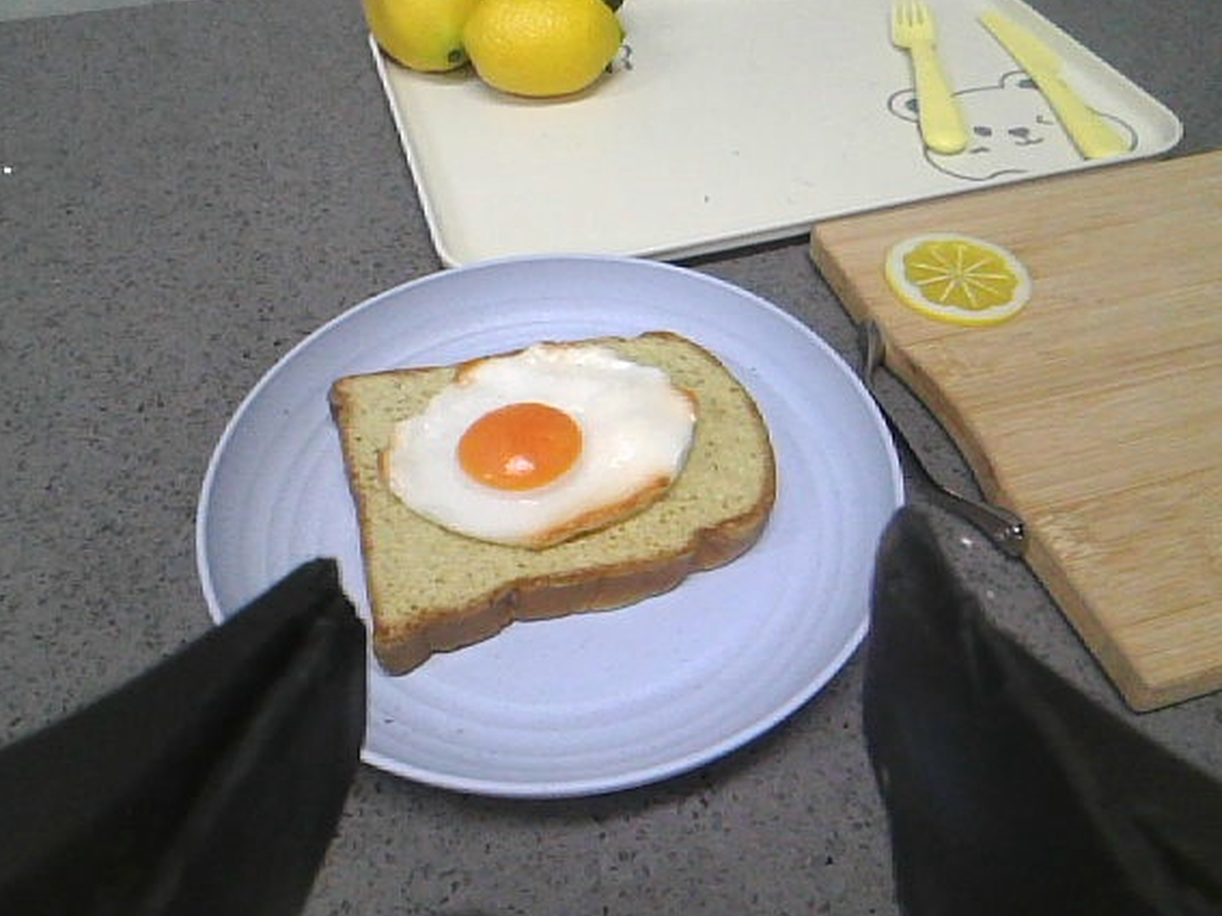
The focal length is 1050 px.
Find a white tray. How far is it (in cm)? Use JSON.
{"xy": [753, 123], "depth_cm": 55.4}
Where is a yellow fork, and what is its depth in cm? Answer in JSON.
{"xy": [910, 20], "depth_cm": 62.6}
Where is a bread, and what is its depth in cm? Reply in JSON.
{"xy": [447, 591], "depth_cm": 31.9}
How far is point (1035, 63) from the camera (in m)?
0.596
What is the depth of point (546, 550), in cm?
32.9
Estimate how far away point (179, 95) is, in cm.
57.9
